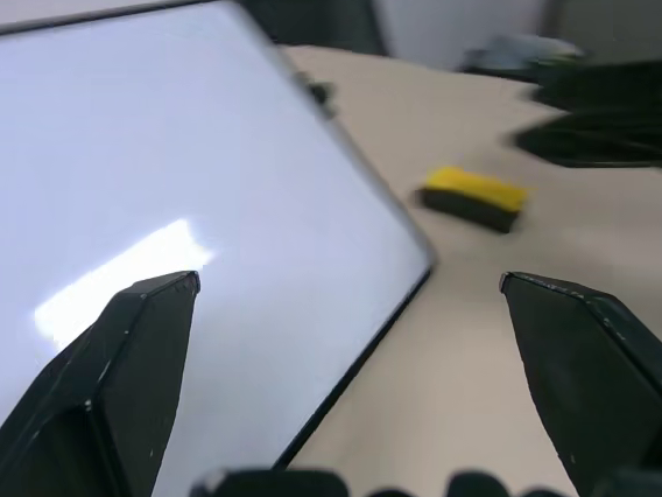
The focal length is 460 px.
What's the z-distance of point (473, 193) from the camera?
approximately 0.328 m
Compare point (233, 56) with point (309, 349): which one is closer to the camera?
point (309, 349)
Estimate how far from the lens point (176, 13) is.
approximately 0.237 m
